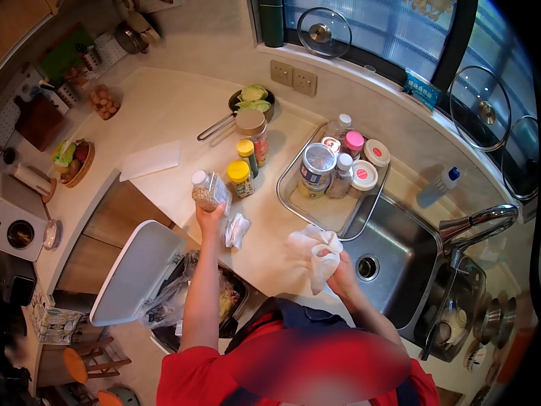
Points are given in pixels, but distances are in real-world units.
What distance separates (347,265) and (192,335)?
12.99 inches

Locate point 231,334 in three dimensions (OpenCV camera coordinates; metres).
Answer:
(-0.114, 0.427, 0.568)

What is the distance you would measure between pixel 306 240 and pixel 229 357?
0.894ft

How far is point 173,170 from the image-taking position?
680 mm

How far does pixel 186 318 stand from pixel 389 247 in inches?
31.42

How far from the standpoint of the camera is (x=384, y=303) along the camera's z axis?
0.666 meters

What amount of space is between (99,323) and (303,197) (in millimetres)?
720

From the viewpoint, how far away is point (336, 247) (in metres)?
0.397

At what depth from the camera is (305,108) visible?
2.328ft

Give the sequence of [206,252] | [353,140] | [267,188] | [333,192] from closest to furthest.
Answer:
1. [206,252]
2. [353,140]
3. [333,192]
4. [267,188]

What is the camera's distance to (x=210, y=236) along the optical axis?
1.624 ft

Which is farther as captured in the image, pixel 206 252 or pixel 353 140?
pixel 353 140

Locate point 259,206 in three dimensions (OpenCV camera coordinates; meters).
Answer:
(-0.034, 0.012, 0.622)

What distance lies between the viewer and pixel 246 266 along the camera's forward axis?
1.819 ft

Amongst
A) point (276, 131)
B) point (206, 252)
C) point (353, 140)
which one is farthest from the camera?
point (276, 131)

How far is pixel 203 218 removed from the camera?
0.503 metres

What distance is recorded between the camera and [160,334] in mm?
541

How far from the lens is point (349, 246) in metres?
0.770

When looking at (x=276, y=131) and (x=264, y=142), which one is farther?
(x=276, y=131)

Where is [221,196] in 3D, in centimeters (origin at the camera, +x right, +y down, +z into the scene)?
(-12.7, -1.6, 52.4)

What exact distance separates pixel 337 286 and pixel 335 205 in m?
0.306

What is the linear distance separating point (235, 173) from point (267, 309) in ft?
1.171
